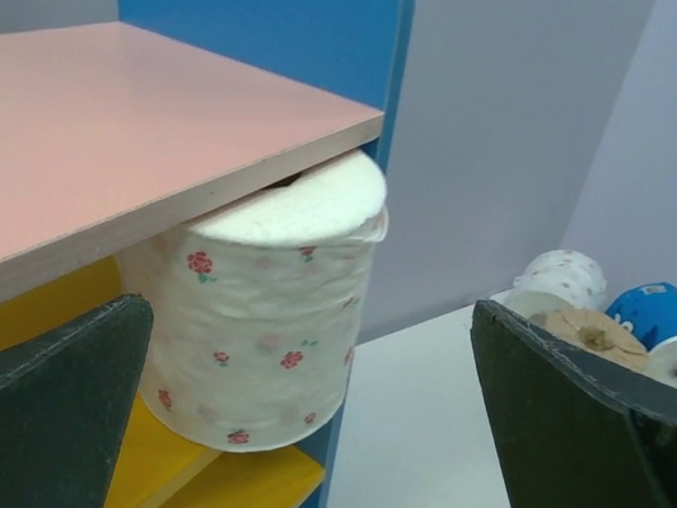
How far is the spot at (388, 415) from me, looking through this camera? Answer in a sentence. Answer: Seen from the camera, the spot at (388, 415) lies at a depth of 24.5 inches.
How far is the spot at (185, 500) from me, looking through this camera? Answer in a sentence. Answer: Seen from the camera, the spot at (185, 500) lies at a depth of 14.1 inches.
How far is the spot at (337, 259) from me, looking through this camera? Answer in a sentence. Answer: Seen from the camera, the spot at (337, 259) lies at a depth of 7.8 inches.
How far is the spot at (397, 394) from me, looking through this camera? Answer in a sentence. Answer: Seen from the camera, the spot at (397, 394) lies at a depth of 25.6 inches.
How far is the spot at (215, 324) from me, looking through this camera? Answer in a sentence. Answer: Seen from the camera, the spot at (215, 324) lies at a depth of 7.9 inches.
